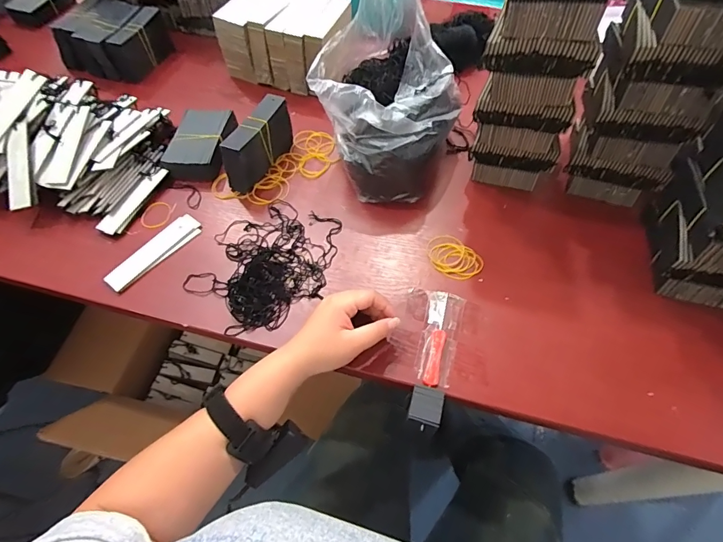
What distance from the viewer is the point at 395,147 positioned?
0.506 m

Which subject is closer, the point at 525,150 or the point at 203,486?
the point at 203,486

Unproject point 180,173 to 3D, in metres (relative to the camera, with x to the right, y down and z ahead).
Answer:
(-0.273, -0.148, 0.604)

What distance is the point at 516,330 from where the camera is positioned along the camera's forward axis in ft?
1.535

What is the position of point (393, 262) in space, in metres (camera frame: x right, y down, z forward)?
(0.042, -0.011, 0.520)

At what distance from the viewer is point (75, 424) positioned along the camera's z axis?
30.78 inches

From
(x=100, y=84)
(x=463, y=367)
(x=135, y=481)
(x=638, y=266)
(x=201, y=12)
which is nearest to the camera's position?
(x=135, y=481)

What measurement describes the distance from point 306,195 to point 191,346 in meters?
0.650

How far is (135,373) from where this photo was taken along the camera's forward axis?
94.1 centimetres

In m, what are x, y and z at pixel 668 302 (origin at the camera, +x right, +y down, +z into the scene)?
(0.359, 0.037, 0.468)

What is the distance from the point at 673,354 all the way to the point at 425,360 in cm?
27.0

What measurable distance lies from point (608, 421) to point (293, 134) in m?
0.578

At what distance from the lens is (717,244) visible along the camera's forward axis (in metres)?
0.398

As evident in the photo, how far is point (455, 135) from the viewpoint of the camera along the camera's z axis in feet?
2.126

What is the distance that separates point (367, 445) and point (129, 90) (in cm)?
75.5

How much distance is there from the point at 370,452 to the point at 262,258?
335 millimetres

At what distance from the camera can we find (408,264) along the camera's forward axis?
0.516 metres

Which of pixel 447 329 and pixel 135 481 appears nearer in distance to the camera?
pixel 135 481

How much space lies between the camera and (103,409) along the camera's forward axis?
853mm

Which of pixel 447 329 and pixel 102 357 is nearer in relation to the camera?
pixel 447 329

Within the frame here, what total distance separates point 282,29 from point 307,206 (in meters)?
0.312

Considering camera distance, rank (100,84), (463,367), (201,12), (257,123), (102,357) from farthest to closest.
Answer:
(102,357)
(201,12)
(100,84)
(257,123)
(463,367)

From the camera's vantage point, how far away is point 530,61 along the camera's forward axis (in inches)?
16.72
